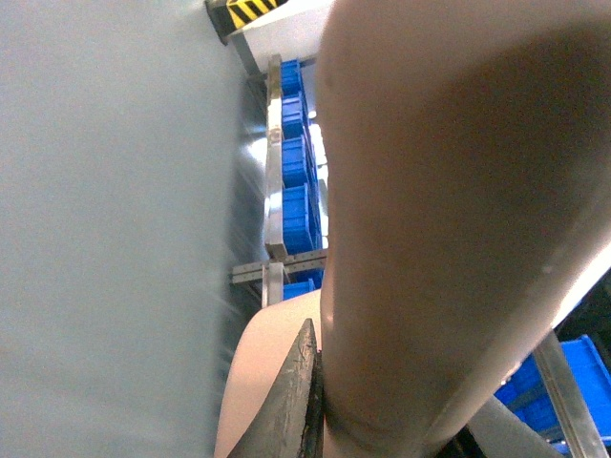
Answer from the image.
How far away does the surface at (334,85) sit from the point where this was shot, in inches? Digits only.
2

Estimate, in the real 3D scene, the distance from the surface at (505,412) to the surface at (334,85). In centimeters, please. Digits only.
7

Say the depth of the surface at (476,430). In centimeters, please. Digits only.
7

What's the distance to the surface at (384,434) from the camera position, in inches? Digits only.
3

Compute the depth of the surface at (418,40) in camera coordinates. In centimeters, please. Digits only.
4

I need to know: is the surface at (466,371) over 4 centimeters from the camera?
Yes.

